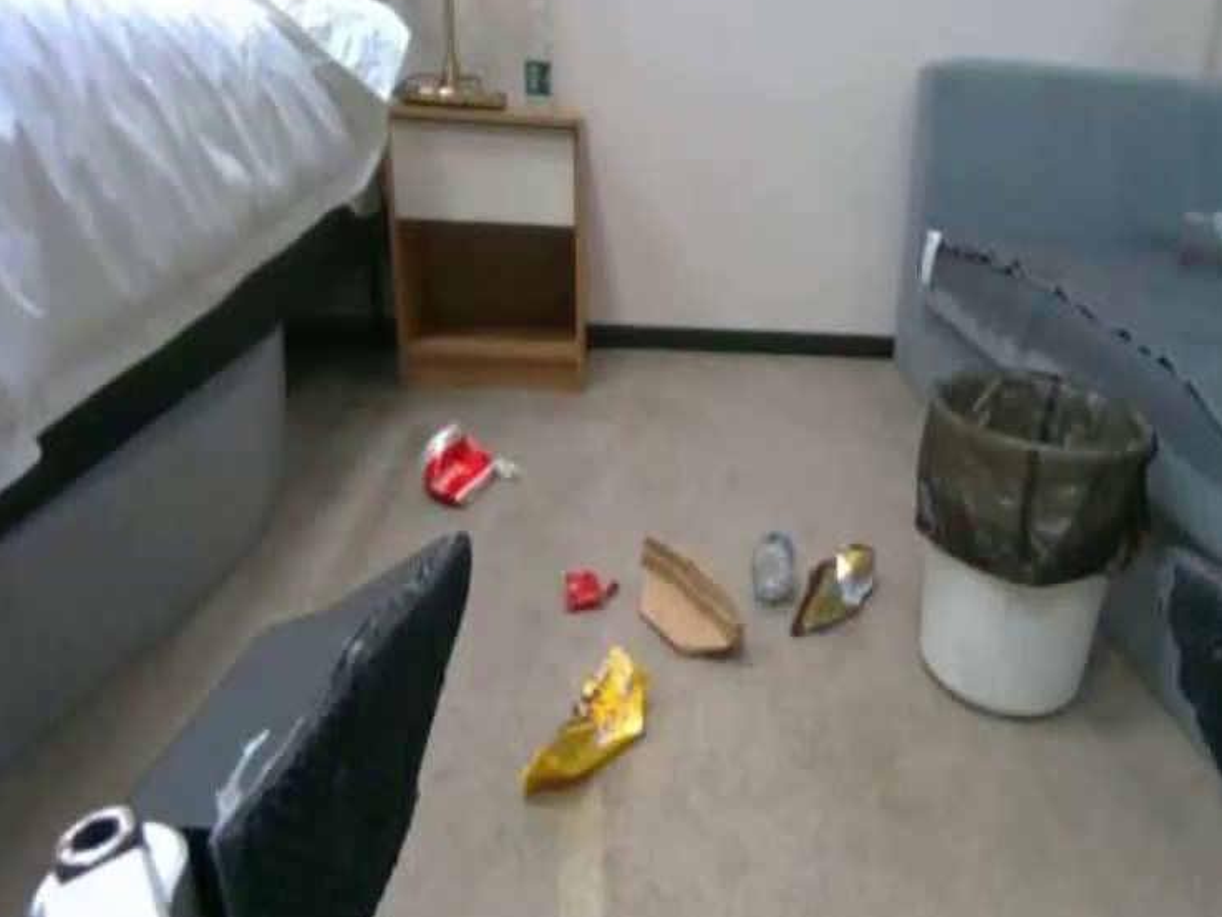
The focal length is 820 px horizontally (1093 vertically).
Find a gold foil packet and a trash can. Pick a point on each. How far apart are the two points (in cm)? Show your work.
Gold foil packet: at (606, 723), depth ≈ 86.7 cm
Trash can: at (1030, 458), depth ≈ 84.1 cm
Gap in the image plane ≈ 48.9 cm
Depth gap = 86.7 - 84.1 = 2.6 cm
Distance = sqrt(gap in the image plane^2 + depth gap^2) = sqrt(48.9^2 + 2.6^2) = 49.0 cm
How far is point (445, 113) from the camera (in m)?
1.586
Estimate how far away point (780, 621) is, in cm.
109.6
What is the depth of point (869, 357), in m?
2.205
